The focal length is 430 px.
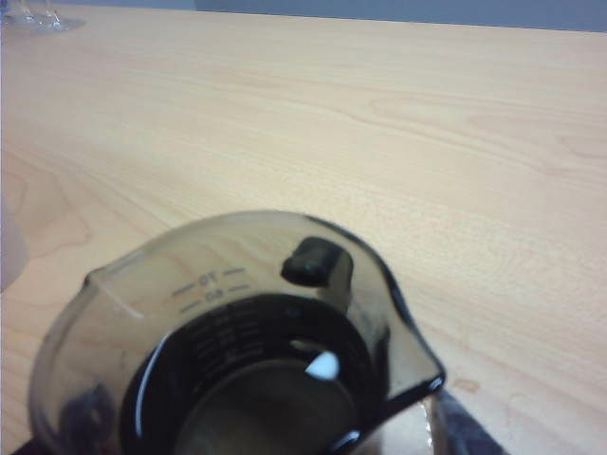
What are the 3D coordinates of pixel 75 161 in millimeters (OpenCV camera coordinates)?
(-142, -39, 264)

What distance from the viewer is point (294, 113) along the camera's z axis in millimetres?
287

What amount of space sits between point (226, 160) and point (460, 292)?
150mm

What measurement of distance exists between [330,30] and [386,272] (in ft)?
1.17

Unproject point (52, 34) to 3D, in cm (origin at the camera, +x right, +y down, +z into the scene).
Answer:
(-34.6, -25.8, 58.2)

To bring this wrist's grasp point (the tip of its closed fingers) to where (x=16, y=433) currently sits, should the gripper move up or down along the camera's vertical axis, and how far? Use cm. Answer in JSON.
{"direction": "down", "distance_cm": 2.3}

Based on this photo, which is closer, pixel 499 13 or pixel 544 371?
pixel 544 371

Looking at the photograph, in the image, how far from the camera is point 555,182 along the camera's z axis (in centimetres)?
19.4

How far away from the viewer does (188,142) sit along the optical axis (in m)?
0.27

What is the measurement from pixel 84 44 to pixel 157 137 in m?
0.33

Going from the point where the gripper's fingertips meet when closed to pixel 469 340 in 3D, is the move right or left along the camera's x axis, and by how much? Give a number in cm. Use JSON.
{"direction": "right", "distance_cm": 5.8}

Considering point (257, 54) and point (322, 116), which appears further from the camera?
point (257, 54)

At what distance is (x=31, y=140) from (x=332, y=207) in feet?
0.76

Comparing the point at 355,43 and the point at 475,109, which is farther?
the point at 355,43

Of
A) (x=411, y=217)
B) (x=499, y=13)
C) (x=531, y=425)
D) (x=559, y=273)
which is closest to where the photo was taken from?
(x=531, y=425)

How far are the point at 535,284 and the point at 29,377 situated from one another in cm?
17.1

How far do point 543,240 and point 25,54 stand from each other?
1.916ft

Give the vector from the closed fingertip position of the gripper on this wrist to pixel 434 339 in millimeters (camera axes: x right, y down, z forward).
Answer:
(48, -2, 39)

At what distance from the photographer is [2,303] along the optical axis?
0.557 ft

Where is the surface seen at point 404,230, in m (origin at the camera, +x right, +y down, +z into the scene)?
(0.040, 0.002, 0.179)

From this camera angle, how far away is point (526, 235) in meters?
0.17

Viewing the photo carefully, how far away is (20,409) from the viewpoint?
0.13m

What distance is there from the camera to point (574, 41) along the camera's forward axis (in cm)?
34.0

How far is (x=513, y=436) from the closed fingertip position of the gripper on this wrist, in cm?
6.4

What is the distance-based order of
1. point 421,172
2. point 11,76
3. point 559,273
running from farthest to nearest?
point 11,76
point 421,172
point 559,273

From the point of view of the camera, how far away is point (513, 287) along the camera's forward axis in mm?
148

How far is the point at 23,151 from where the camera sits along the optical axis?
28.5 centimetres
